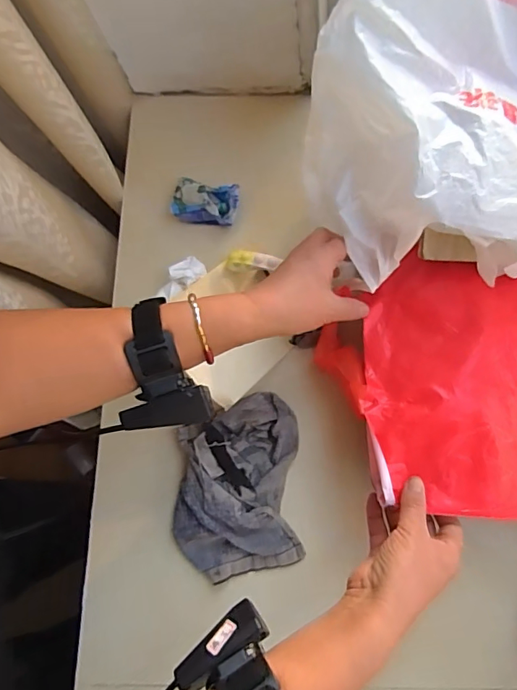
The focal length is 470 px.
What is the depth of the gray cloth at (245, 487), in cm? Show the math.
Endpoints: (238, 400), (237, 576)
Actual span ≈ 18.5 cm
Span in the image = √((238 - 237)² + (576 - 400)²) = 176 px
Depth = focal length · actual span / span in the image = 470 · 18.5 / 176 = 49.4 cm
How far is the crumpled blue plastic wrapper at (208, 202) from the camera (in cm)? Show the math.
Endpoints: (171, 198), (238, 208)
Actual span ≈ 8.0 cm
Span in the image = √((238 - 171)² + (208 - 198)²) = 68 px
Depth = focal length · actual span / span in the image = 470 · 8.0 / 68 = 55.3 cm
